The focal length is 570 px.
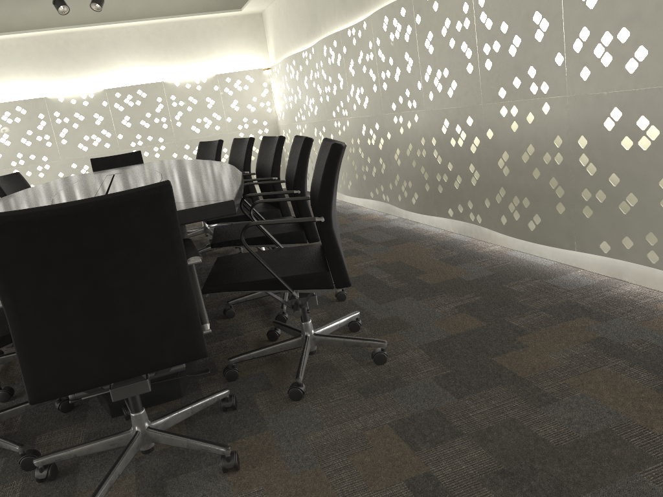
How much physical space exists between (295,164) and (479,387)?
4.55ft

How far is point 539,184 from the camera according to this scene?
2579 millimetres

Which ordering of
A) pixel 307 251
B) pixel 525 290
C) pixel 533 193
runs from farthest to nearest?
pixel 533 193 → pixel 525 290 → pixel 307 251

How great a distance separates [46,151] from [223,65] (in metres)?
2.13

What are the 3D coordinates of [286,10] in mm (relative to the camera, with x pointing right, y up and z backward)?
(-447, 2371, -5706)

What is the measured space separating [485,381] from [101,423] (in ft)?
3.97

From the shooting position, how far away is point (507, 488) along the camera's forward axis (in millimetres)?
1251

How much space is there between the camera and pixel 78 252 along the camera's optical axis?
1.26 metres

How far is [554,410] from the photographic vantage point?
59.6 inches

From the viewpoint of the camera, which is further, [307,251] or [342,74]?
[342,74]

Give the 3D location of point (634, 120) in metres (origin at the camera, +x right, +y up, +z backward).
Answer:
(1.06, 0.45, -2.01)

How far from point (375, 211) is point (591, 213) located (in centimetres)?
233

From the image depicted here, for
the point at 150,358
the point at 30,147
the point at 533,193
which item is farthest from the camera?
the point at 30,147

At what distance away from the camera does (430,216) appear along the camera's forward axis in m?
3.79

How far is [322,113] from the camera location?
5.13 m

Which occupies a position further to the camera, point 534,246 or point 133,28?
point 133,28

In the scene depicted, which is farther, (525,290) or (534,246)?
(534,246)

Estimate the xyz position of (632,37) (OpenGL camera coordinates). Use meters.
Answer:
(1.02, 0.72, -1.95)

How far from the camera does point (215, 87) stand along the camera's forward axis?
6553 mm

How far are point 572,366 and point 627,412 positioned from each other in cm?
28

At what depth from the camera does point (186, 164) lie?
11.8 feet

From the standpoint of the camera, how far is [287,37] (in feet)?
19.2

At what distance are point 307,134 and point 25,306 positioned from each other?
4.68 meters
